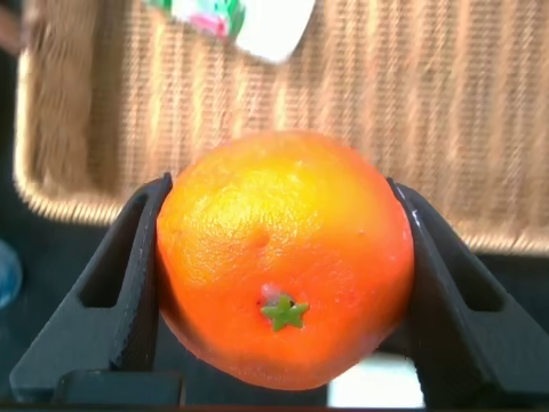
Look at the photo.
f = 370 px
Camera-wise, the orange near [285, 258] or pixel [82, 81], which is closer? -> The orange near [285, 258].
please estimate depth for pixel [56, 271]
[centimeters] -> About 25.8 centimeters.
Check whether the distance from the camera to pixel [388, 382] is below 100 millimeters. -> No.
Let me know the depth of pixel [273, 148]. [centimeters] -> About 9.7 centimeters.
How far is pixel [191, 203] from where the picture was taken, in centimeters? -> About 9.1 centimeters.
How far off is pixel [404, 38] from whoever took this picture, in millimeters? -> About 254 millimeters.
